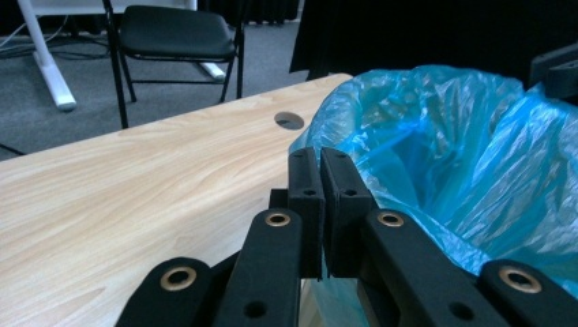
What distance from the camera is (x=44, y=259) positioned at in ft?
0.835

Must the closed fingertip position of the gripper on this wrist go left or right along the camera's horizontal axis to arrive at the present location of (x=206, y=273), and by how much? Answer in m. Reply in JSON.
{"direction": "left", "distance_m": 0.026}

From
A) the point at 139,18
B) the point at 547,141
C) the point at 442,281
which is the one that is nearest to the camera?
the point at 442,281

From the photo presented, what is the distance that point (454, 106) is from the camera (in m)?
0.203

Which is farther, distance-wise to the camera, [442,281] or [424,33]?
[424,33]

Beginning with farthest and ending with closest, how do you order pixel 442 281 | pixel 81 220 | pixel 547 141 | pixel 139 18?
pixel 139 18 → pixel 81 220 → pixel 547 141 → pixel 442 281

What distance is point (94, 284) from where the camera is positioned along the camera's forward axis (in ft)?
0.818

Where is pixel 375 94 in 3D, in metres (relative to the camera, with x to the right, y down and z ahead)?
(0.055, -0.044, 0.189)

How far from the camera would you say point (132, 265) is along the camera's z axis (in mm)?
267

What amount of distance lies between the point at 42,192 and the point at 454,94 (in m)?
0.385

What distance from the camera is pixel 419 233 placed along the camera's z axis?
67mm

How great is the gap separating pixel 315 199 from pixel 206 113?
404 mm

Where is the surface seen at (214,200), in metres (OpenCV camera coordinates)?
(-0.085, 0.042, 0.337)

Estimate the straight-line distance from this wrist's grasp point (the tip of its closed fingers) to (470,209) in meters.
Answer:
0.145

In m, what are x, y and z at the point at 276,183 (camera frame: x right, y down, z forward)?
(-0.017, 0.025, 0.376)

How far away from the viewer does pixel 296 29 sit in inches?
99.92

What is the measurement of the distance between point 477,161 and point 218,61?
3.219 ft

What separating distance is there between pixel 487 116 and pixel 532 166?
4.2 cm

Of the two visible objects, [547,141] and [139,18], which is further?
[139,18]

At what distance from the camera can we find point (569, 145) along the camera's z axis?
18.3 centimetres

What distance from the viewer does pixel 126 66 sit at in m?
1.170

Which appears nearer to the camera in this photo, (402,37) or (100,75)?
(402,37)

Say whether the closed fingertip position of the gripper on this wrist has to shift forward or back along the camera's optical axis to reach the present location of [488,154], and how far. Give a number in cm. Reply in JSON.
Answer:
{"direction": "forward", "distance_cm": 8.7}

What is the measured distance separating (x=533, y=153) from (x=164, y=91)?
1566 millimetres

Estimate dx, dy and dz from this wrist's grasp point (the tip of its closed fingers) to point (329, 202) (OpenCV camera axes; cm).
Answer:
(0.2, 0.4, -2.8)

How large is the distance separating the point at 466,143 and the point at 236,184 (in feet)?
0.814

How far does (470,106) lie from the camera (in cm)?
20.3
